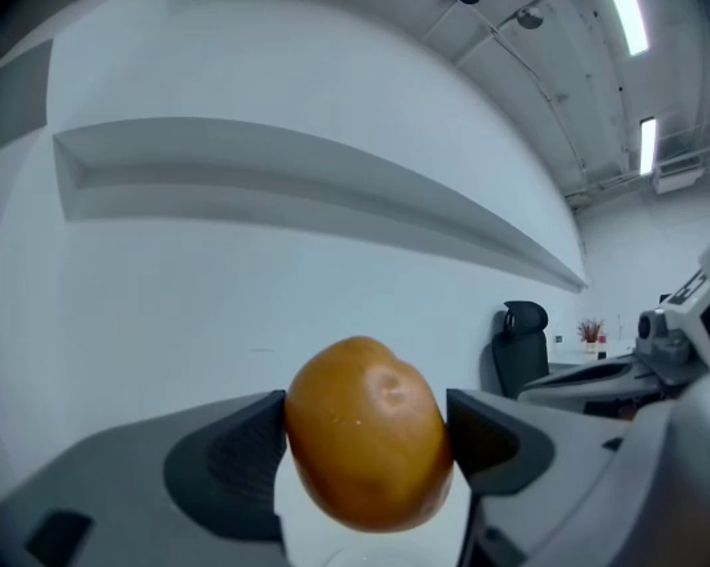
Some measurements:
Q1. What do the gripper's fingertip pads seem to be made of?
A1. They seem to be made of black rubber or plastic.

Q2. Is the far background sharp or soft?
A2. Somewhat soft

Q3. hey which is further back, point (533, 178) or the long ledge at (319, 175)
A3. Point (533, 178).

Q4. From where the camera is, is point (335, 178) the more distant one compared to point (541, 181)? (Y/N)
A4. N.

Q5. How far from the camera would you say the orange food at (370, 433) is?
A5. About 52 mm.

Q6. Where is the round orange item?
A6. Between the gripper's two fingers

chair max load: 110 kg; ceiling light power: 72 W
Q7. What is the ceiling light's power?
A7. The ceiling light's power is 72 W.

